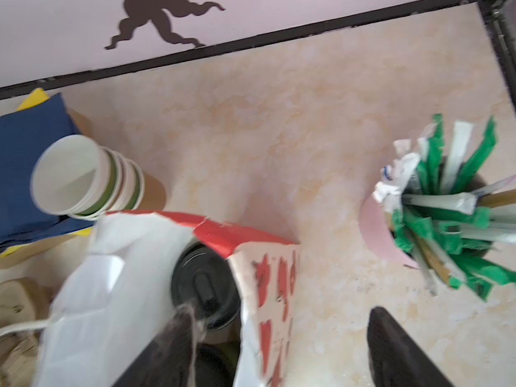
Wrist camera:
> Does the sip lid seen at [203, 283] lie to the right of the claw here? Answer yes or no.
No.
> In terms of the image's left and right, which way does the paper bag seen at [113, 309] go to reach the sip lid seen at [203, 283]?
Right.
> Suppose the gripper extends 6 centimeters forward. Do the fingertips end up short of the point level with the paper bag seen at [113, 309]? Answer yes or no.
Yes.
